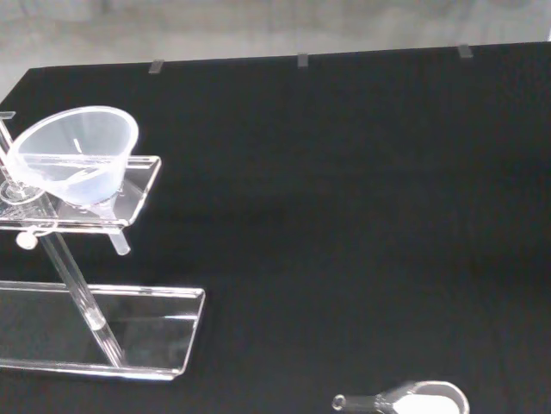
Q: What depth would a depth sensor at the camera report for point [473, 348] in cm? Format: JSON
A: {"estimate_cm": 47.8}
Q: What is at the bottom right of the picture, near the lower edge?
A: It is a clear object with a narrow tube-like neck and a wider rounded end with something white in it.
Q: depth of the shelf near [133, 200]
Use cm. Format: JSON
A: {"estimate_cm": 37.7}
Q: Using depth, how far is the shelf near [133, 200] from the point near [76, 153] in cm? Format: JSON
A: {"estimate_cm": 6.5}
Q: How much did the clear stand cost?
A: Can't tell from the photo.
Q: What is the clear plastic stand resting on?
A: It is resting on a black surface.
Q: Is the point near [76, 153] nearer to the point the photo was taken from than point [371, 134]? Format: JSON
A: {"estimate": true}
